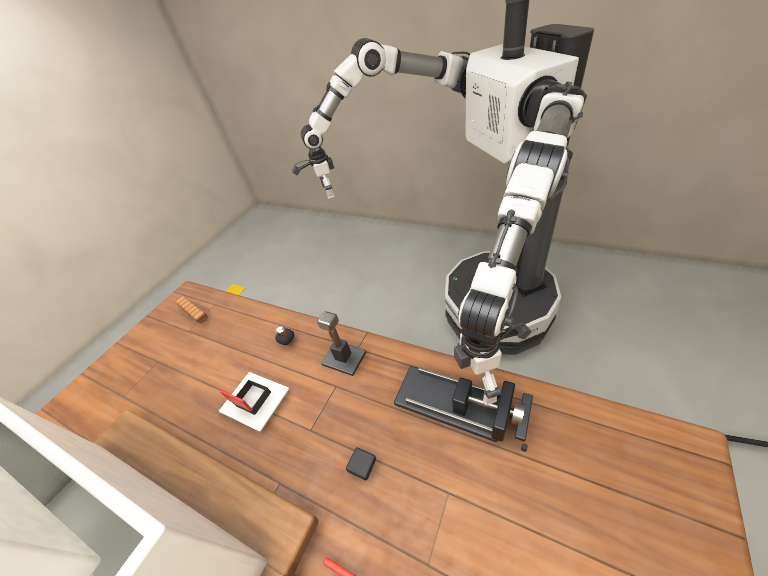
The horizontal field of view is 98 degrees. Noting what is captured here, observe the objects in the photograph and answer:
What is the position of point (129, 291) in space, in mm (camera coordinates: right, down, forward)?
(-1834, 25, 2425)

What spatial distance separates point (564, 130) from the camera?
740 mm

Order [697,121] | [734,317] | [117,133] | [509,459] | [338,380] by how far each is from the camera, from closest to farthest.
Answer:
[509,459] → [338,380] → [697,121] → [734,317] → [117,133]

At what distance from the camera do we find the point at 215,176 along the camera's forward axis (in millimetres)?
2856

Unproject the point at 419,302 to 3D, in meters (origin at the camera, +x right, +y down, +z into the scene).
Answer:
(0.218, 0.089, 2.064)

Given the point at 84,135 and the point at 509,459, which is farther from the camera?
the point at 84,135

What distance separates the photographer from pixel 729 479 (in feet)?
1.980

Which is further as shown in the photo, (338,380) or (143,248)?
(143,248)

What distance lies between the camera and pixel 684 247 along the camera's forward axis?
193.5 centimetres

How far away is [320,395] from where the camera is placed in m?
0.850

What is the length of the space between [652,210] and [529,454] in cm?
185.4

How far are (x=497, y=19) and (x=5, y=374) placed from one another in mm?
3232

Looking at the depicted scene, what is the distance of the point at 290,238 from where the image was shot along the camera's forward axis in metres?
2.784

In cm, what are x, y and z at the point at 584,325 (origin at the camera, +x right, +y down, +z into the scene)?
(105.4, 19.7, 176.8)

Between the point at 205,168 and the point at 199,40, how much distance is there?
2.858ft

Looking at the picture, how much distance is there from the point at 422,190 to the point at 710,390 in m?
1.870

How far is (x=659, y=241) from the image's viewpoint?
1.970m

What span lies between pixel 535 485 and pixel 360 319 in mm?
1476

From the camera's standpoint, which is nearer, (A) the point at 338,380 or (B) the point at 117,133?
(A) the point at 338,380

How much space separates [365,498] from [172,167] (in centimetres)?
275.4

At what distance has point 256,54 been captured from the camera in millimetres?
2214

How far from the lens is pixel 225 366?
96.3 centimetres

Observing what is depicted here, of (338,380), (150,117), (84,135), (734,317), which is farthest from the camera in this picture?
(150,117)
